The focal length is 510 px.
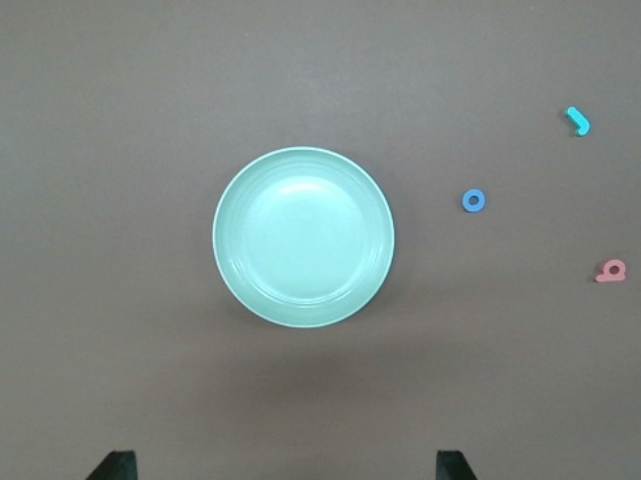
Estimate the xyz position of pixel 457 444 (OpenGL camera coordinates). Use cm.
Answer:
(16.6, -24.8, -59.8)

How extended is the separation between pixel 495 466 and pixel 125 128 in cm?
58.8

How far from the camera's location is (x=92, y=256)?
1.916ft

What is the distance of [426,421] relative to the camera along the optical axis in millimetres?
597

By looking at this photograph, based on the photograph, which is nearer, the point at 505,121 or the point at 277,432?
the point at 505,121

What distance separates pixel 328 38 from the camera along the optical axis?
551 millimetres

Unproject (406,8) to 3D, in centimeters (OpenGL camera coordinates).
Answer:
(9.1, 24.4, -54.6)

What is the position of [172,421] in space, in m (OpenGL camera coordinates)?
(-0.180, -0.223, -0.605)

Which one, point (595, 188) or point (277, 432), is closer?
point (595, 188)

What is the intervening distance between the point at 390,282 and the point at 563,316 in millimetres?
204

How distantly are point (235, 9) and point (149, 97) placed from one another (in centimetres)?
13.2

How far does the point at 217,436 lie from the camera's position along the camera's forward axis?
0.60 meters

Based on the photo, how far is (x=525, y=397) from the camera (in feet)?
1.94

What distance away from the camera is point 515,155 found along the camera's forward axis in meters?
0.56

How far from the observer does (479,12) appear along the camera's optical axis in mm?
545

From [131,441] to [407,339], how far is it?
362mm

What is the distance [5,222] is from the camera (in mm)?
582

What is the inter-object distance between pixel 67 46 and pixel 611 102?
23.31 inches

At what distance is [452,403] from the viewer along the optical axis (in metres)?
0.59

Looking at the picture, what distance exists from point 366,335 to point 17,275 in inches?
16.35

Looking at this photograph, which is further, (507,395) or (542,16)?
(507,395)
